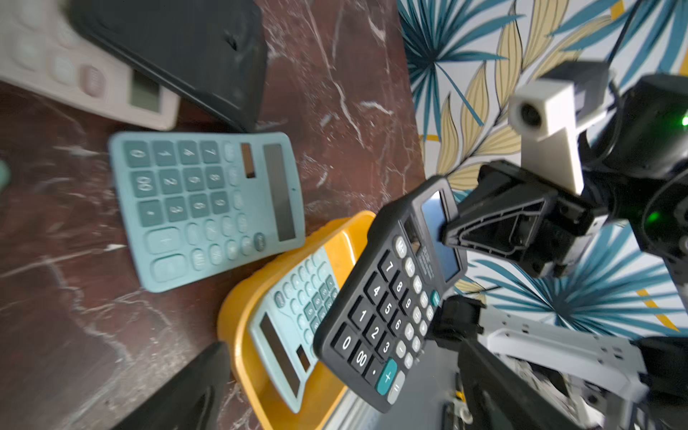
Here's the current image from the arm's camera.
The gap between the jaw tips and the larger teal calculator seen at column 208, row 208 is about 7.0 in.
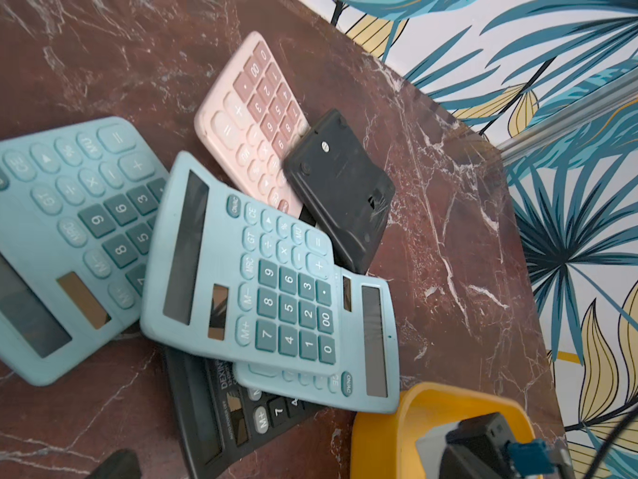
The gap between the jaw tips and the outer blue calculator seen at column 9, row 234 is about 7.0 in.
